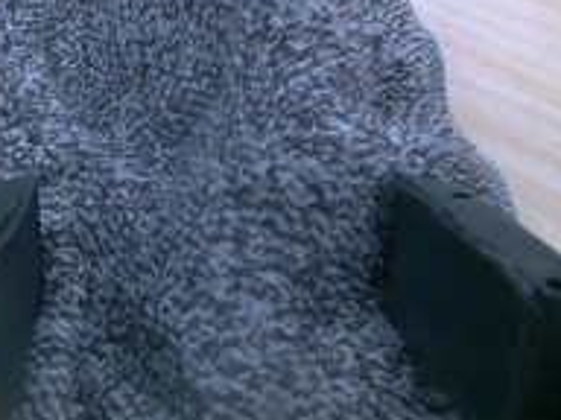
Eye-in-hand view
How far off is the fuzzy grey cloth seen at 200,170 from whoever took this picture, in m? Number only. 0.096
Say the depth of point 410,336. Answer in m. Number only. 0.094
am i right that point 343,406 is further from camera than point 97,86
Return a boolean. False
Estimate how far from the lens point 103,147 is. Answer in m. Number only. 0.102
